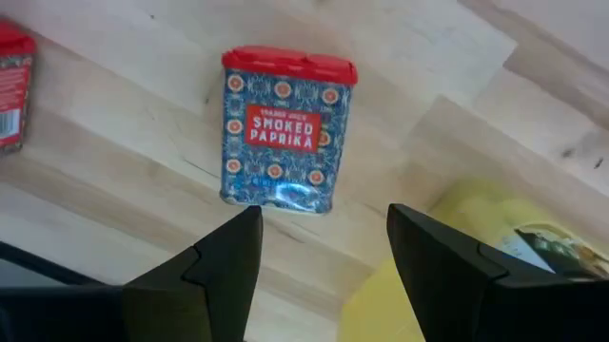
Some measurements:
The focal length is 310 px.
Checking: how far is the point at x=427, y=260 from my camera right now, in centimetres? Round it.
9 centimetres
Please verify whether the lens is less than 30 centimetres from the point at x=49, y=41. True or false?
true
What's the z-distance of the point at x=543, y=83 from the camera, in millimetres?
179 millimetres
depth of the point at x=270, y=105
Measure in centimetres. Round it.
15 centimetres
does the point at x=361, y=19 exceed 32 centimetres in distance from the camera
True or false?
false
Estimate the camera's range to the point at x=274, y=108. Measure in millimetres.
151 millimetres
